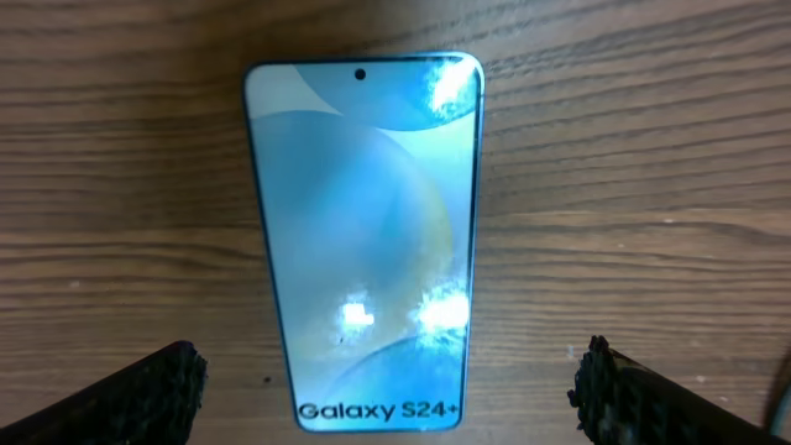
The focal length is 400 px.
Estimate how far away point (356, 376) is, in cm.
16.9
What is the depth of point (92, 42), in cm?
12.7
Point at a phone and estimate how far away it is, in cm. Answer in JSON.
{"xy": [363, 124], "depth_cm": 12.9}
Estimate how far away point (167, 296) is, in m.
0.163
